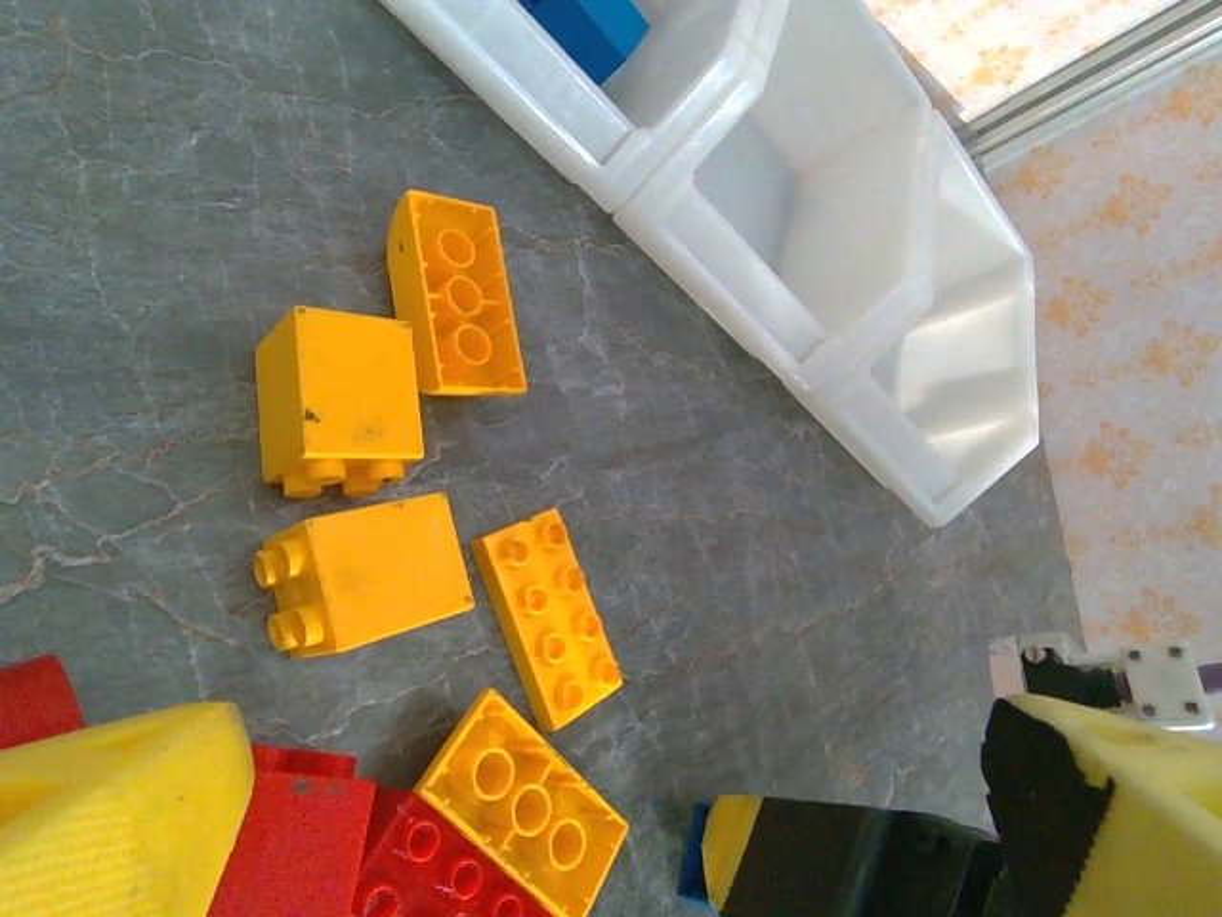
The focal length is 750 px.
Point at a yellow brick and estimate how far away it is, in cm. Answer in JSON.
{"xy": [358, 577], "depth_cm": 17.8}
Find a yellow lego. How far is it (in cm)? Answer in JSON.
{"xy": [443, 243], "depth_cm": 23.7}
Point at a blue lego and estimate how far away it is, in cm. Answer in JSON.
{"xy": [600, 33], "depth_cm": 29.5}
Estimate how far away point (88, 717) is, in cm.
16.3
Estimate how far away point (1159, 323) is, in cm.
61.4
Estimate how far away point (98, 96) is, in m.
0.195
